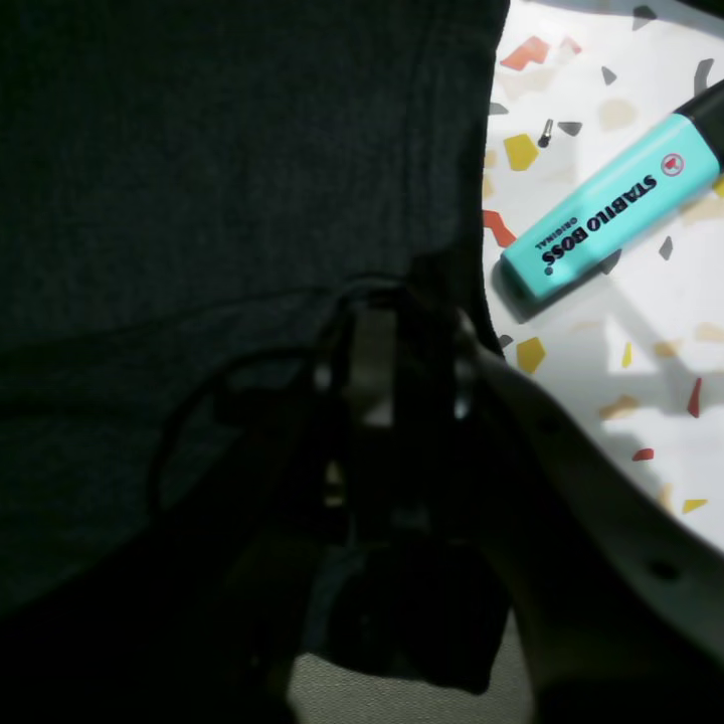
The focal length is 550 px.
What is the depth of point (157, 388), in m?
0.20
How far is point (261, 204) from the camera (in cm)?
19.3
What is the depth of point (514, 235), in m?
0.20
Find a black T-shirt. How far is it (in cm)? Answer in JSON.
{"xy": [91, 182], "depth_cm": 18.9}
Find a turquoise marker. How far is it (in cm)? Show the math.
Location: (668, 167)
Edge pixels: (625, 151), (672, 210)
Apparent span = √((672 - 625)² + (210 - 151)²) = 75 px
True span ≈ 2.6 cm
Distance = focal length × true span / apparent span = 550 × 2.6 / 75 = 19.1 cm
